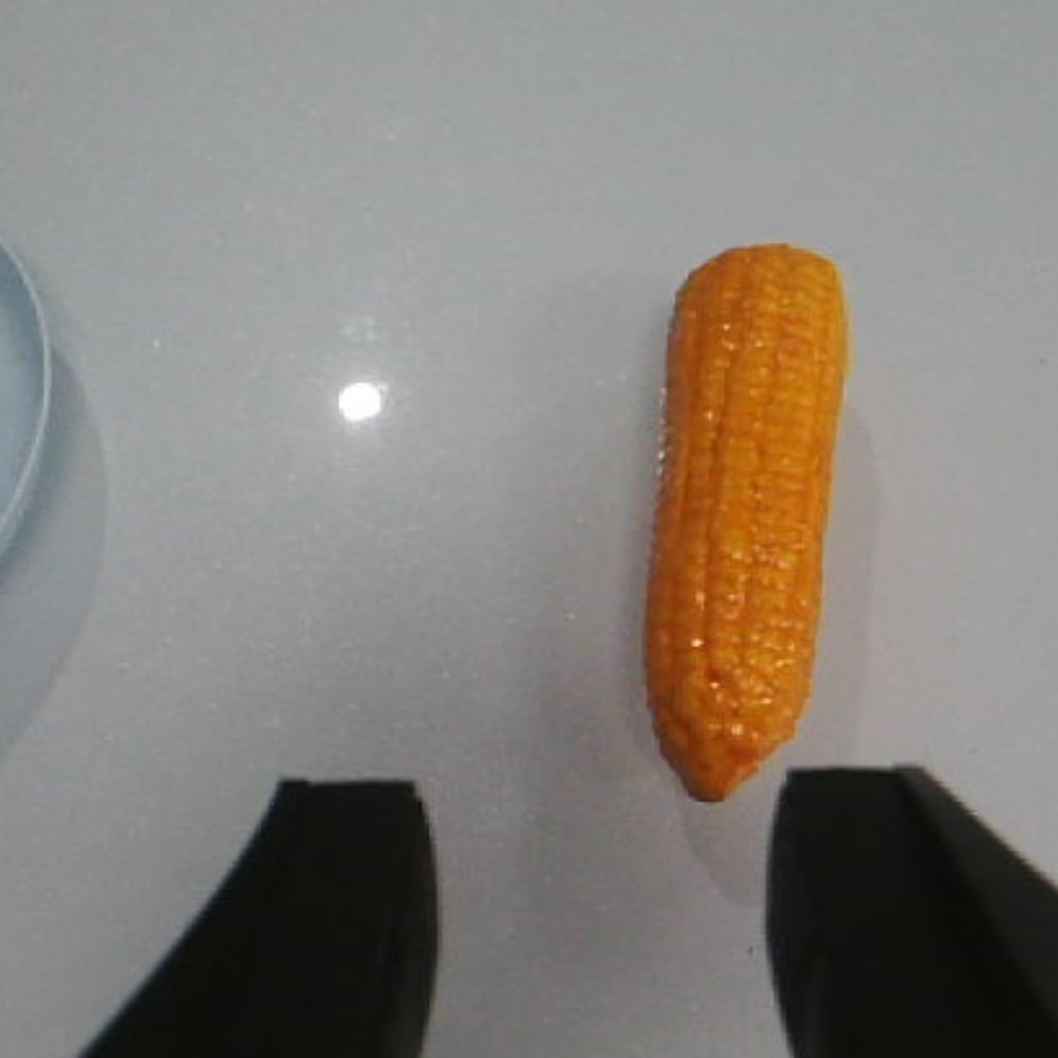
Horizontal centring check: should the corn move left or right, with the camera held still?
left
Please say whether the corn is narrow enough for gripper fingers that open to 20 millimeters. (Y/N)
N
